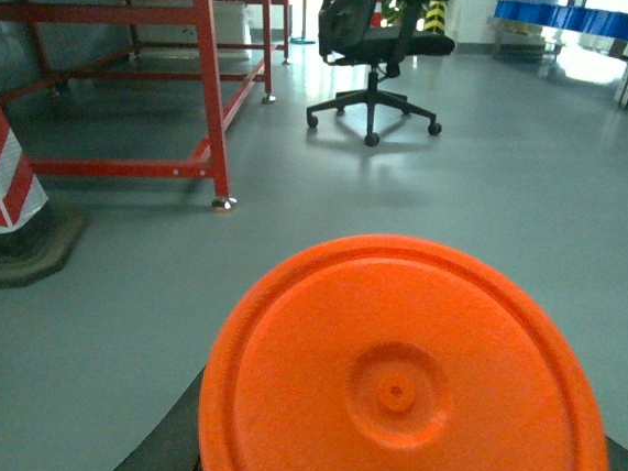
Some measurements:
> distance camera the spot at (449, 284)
In camera coordinates, the spot at (449, 284) has a depth of 6.6 centimeters.
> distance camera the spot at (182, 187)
In camera coordinates, the spot at (182, 187) has a depth of 155.6 centimeters.
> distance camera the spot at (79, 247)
In camera coordinates, the spot at (79, 247) has a depth of 121.3 centimeters.
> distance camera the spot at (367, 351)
In camera coordinates, the spot at (367, 351) has a depth of 6.5 centimeters.
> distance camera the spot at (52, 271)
In camera coordinates, the spot at (52, 271) has a depth of 110.0 centimeters.
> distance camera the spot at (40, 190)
In camera coordinates, the spot at (40, 190) has a depth of 120.0 centimeters.
